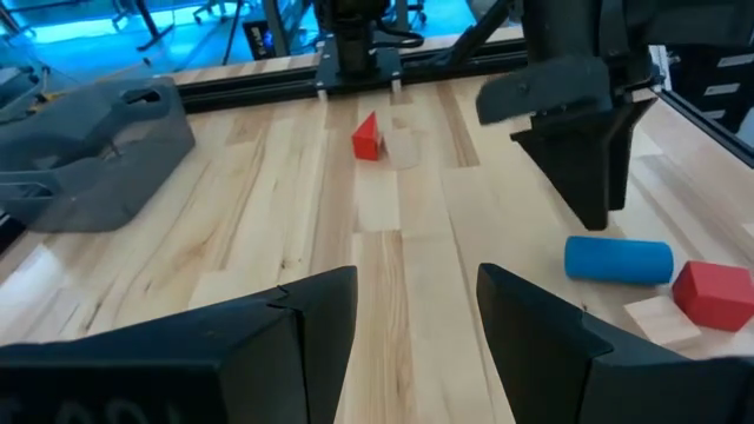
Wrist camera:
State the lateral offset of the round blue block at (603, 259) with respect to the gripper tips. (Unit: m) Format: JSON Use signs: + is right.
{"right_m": 0.144}
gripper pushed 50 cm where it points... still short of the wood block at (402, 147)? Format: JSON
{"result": false}
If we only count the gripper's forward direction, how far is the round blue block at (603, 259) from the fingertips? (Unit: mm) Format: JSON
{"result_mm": 141}
